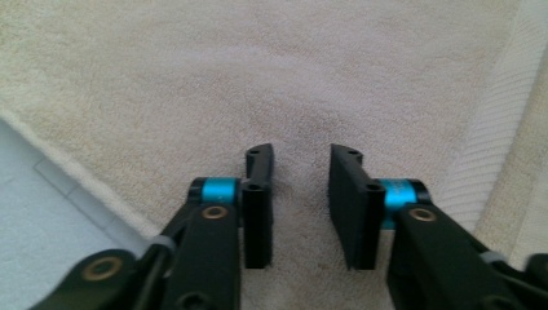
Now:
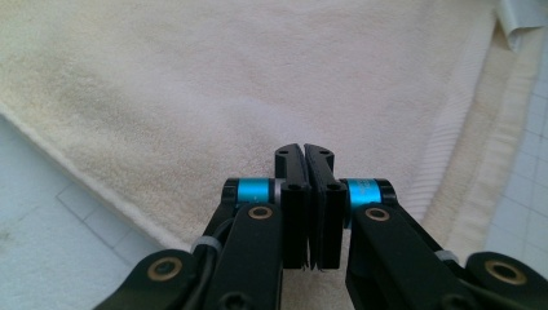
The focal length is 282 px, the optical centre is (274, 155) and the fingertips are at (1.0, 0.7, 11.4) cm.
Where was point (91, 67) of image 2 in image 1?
[62, 23]
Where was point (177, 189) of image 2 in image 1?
[160, 169]
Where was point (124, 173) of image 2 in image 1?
[98, 148]
